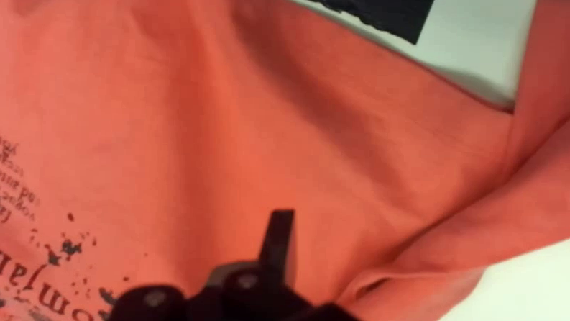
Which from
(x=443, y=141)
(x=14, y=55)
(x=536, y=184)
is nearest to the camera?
(x=536, y=184)

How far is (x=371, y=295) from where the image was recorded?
0.768 feet

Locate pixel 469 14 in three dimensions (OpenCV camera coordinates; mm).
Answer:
(74, -59, 205)

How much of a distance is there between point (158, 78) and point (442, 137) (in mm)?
123

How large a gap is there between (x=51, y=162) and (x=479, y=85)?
200 mm

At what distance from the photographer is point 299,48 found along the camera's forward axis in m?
0.227

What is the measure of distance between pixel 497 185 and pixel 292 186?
0.090m

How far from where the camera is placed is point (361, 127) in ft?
0.745

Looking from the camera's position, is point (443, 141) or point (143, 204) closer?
point (443, 141)

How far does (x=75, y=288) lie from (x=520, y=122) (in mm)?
227

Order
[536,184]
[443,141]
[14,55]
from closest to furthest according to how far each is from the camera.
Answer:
[536,184], [443,141], [14,55]

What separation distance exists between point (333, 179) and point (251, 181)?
1.59 inches

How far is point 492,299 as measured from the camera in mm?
232

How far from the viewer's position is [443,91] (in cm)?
21.4

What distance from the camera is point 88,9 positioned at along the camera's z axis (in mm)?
223

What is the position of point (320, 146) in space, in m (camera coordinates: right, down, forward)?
(0.016, -0.006, 0.229)

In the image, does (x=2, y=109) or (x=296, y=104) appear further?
(x=2, y=109)

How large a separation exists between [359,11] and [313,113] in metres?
0.047

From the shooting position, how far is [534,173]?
0.626ft

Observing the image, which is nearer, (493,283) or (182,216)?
(493,283)

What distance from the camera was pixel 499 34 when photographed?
0.203 metres

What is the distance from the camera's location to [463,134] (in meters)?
0.215

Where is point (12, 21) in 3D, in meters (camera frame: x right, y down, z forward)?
(-0.117, -0.060, 0.239)
